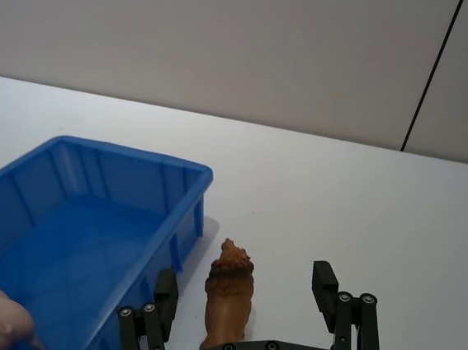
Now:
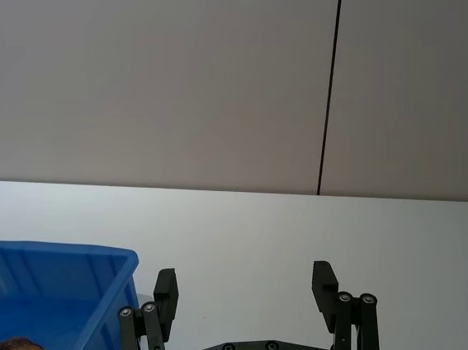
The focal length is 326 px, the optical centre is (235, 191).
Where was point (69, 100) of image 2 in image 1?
[151, 10]
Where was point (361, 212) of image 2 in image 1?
[451, 176]
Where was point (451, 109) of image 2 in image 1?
out of view
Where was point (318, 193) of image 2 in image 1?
[402, 149]
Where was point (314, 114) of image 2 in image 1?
[422, 55]
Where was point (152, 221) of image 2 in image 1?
[220, 150]
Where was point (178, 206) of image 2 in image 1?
[248, 139]
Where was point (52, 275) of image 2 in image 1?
[122, 180]
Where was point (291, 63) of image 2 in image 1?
out of view
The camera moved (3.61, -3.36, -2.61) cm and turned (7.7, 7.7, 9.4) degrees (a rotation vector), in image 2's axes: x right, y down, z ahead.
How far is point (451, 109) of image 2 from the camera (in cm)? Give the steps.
Match in image 1: out of view, so can't triangulate
Depth ≈ 46.0 cm
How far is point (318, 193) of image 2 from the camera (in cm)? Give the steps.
Match in image 1: (402, 149)
Lens distortion: small
Corrected for the turn = (402, 149) rotated by (-7.7, -7.7, -9.4) degrees = (344, 173)
Parallax in x = 344 − 318 = 26 px
Pixels from centre = 344 − 235 = 109 px
Depth = (focal length × move right − pixels from centre × move ahead) ÷ parallax = (326 × 3.61 − 109 × (-2.61)) ÷ 26 = (1176.86 − (-284.49)) ÷ 26 = 1461.35 ÷ 26 = 56.2 cm
